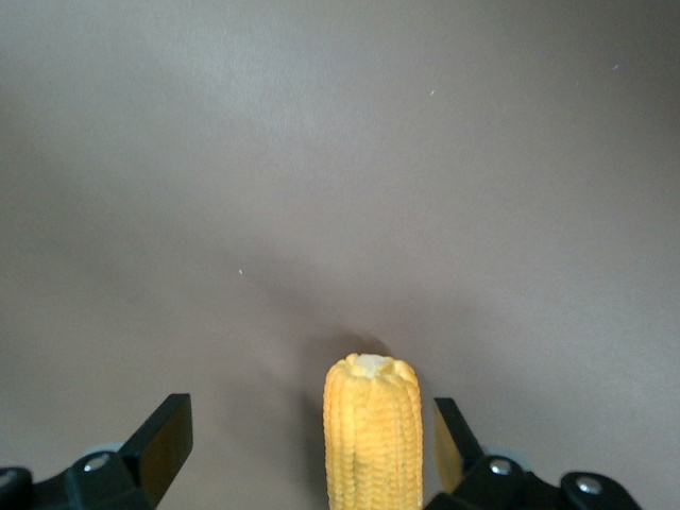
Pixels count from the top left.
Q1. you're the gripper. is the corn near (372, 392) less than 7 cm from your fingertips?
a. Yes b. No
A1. a.

